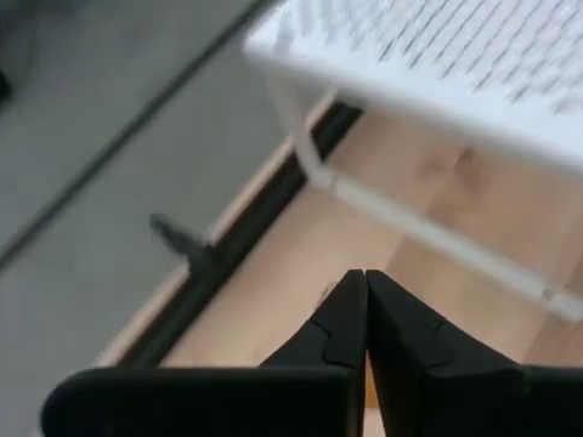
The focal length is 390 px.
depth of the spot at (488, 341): 243 millimeters
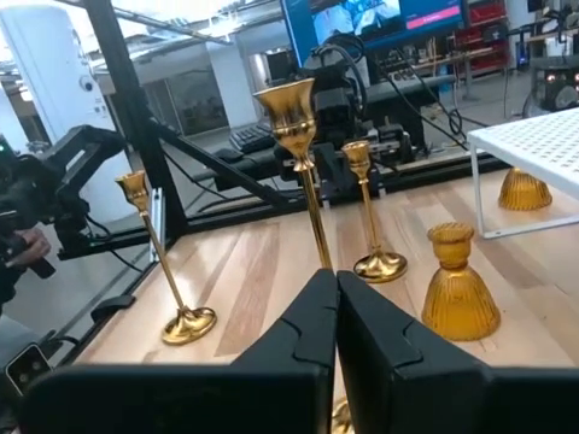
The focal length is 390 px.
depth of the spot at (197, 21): 4058 millimeters
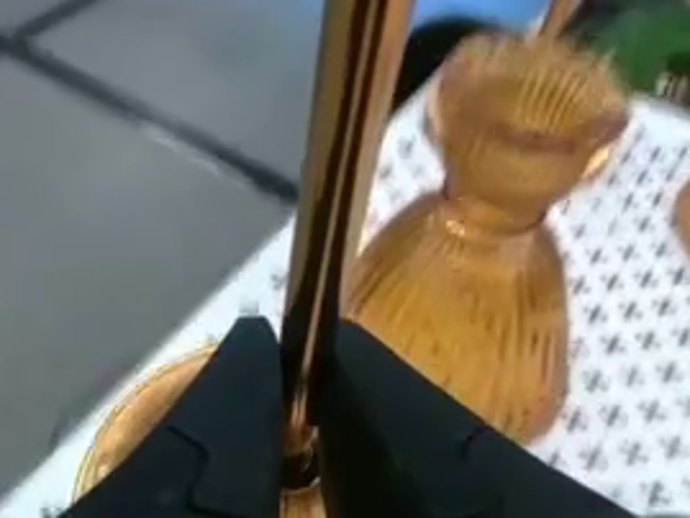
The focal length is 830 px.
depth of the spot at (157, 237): 1571 millimeters
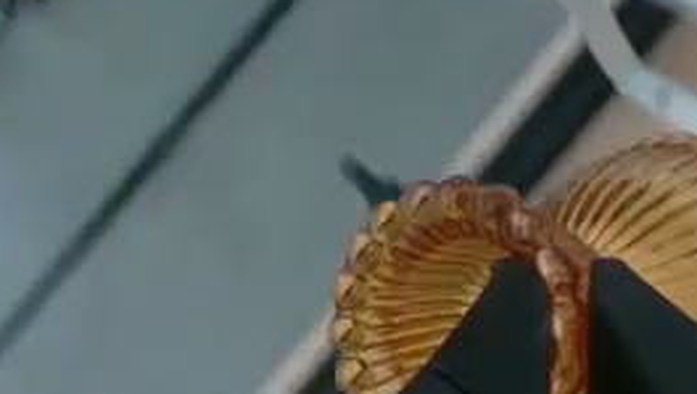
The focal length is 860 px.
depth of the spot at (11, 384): 1830 millimeters
